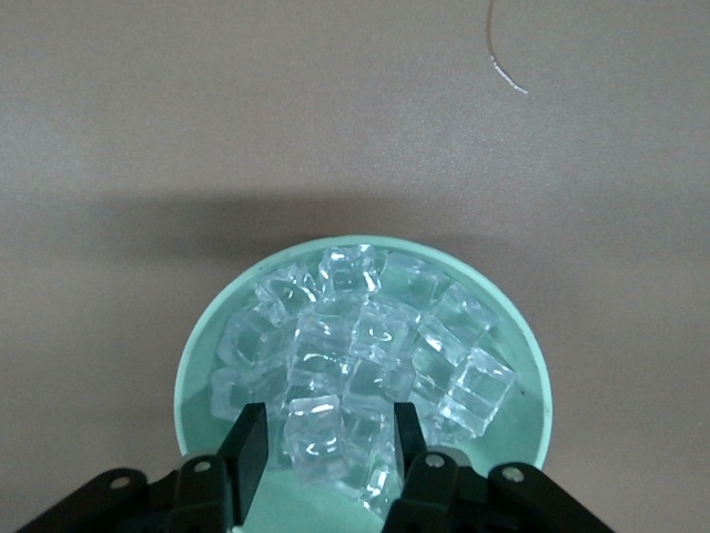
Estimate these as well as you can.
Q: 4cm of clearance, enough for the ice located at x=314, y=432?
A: Yes
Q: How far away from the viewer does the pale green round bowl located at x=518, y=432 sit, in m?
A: About 0.160m
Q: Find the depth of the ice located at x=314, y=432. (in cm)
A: About 16.7cm
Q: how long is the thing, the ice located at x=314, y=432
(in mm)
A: About 34mm
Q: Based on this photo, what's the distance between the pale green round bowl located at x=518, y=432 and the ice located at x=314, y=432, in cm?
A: About 7.8cm
